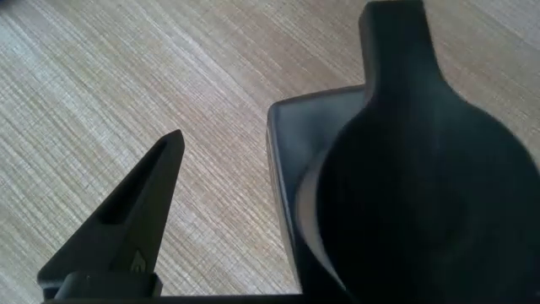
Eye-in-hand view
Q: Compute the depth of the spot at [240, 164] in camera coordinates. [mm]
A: 174
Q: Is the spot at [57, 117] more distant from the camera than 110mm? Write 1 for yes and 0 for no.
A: 1
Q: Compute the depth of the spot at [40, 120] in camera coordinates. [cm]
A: 17.4
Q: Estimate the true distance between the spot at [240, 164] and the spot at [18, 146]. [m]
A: 0.139
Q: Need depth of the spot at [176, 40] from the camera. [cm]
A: 18.7
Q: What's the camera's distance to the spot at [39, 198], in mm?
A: 165
